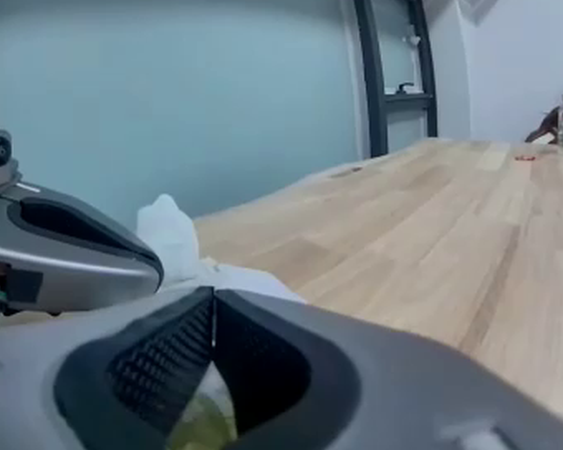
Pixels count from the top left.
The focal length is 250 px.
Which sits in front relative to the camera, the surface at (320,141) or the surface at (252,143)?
The surface at (252,143).
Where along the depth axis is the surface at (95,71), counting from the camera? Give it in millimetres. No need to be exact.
Around 489 mm.
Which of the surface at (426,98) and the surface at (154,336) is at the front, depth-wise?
The surface at (154,336).
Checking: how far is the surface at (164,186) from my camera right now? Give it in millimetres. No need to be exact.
Around 742 mm.
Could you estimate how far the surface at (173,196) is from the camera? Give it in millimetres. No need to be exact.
Around 771 mm.
